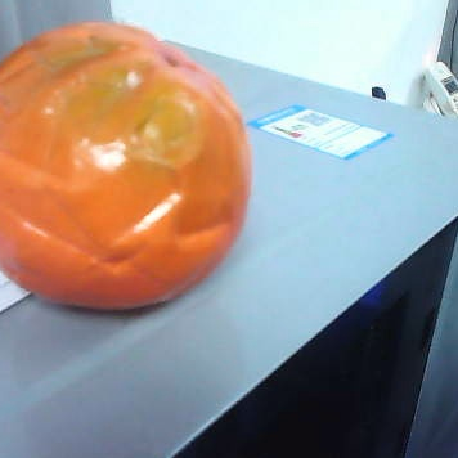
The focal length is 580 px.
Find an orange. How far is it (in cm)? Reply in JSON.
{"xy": [104, 162], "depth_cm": 13.3}
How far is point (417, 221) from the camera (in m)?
0.222
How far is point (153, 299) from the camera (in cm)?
15.8
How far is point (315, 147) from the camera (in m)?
0.276
